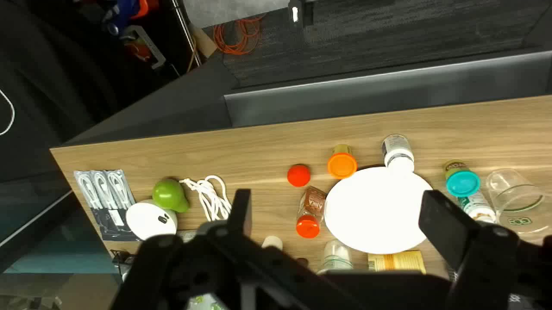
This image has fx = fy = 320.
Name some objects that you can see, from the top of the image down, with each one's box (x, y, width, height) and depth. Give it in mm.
orange cable: [213, 15, 52, 40]; 1654 mm
white round container: [382, 134, 32, 38]; 508 mm
jar with orange lid: [327, 144, 31, 36]; 563 mm
jar with teal lid: [444, 159, 36, 38]; 533 mm
red ball: [287, 164, 23, 23]; 605 mm
white oval plate: [324, 167, 108, 87]; 656 mm
clear plastic cup: [486, 168, 66, 75]; 586 mm
packaged white cable: [104, 169, 32, 40]; 776 mm
packaged white cable: [74, 170, 30, 40]; 795 mm
packaged white cable: [90, 170, 35, 56]; 806 mm
white rope bundle: [179, 175, 53, 46]; 727 mm
green pear: [152, 179, 37, 33]; 688 mm
jar with orange lid: [296, 186, 30, 53]; 581 mm
white round container: [126, 199, 52, 41]; 774 mm

